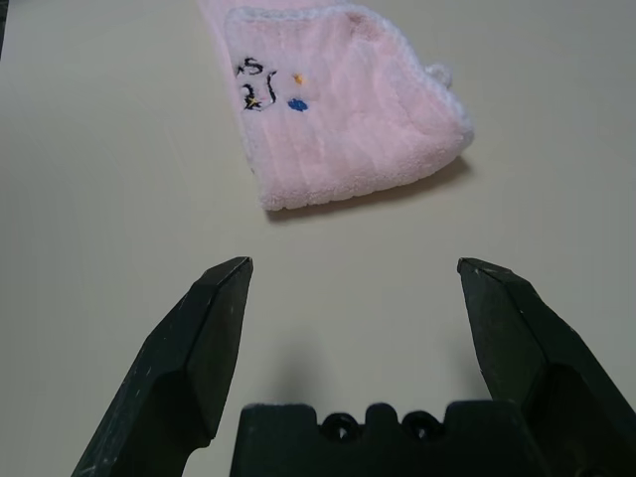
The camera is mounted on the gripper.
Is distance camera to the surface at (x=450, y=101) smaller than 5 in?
nope
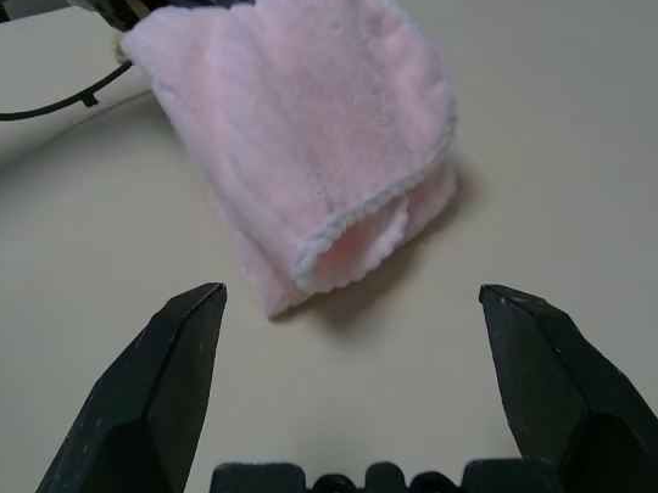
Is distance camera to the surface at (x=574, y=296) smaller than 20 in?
yep
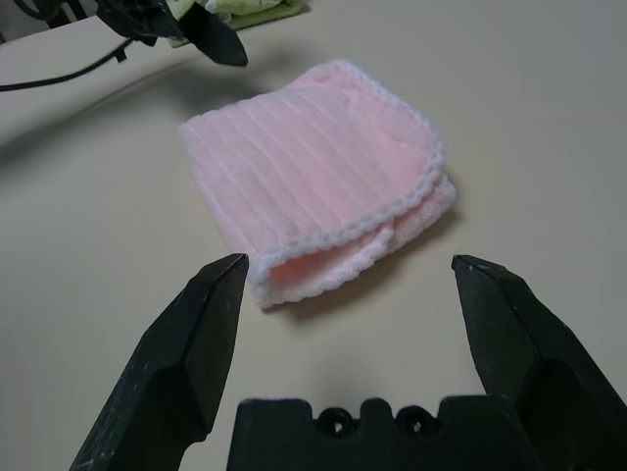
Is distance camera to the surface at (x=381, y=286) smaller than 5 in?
nope
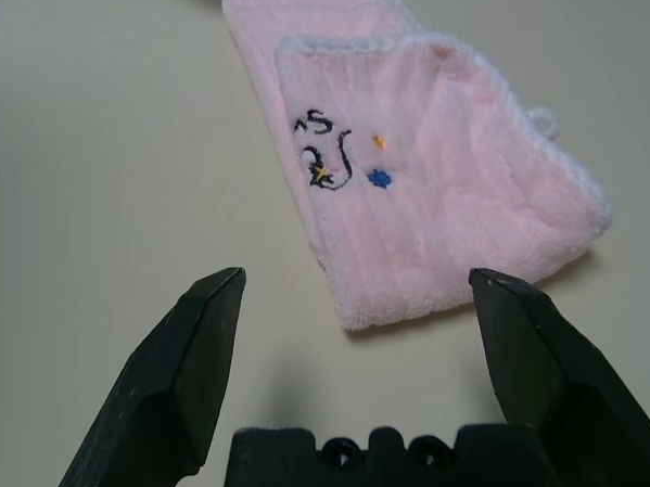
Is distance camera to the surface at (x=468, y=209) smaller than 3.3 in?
nope
